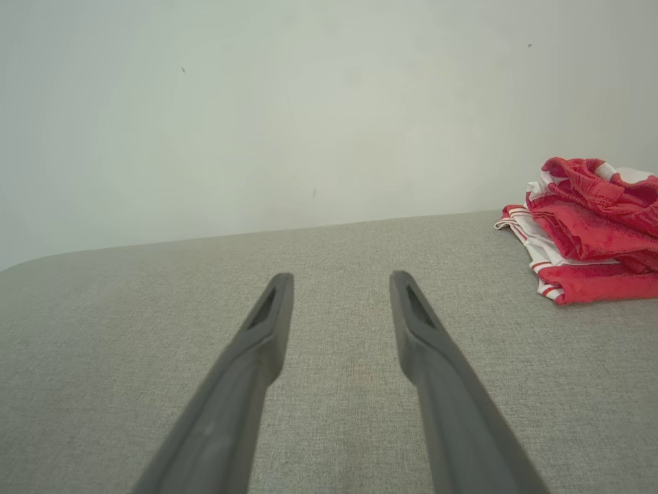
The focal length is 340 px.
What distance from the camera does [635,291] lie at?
24.5 cm

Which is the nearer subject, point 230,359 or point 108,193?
point 230,359

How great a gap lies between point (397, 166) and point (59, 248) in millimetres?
790

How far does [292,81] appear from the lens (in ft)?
1.865

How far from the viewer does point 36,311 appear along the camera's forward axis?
1.265 feet

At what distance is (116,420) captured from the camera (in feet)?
0.777

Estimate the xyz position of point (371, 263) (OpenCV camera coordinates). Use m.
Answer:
(0.044, 0.017, 0.356)

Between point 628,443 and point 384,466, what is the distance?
0.430ft

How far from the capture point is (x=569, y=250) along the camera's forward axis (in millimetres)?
279

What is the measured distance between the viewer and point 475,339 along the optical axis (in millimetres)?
240

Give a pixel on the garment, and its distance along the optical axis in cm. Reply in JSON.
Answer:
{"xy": [627, 234], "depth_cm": 25.1}

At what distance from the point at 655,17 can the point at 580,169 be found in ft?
1.351

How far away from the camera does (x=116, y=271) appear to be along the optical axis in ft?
1.471

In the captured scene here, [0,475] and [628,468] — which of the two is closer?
[628,468]

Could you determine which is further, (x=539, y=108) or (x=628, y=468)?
(x=539, y=108)

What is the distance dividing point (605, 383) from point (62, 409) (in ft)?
1.231

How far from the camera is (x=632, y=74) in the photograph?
1.599 feet

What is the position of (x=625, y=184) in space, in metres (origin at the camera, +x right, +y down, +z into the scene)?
(0.251, -0.053, 0.263)
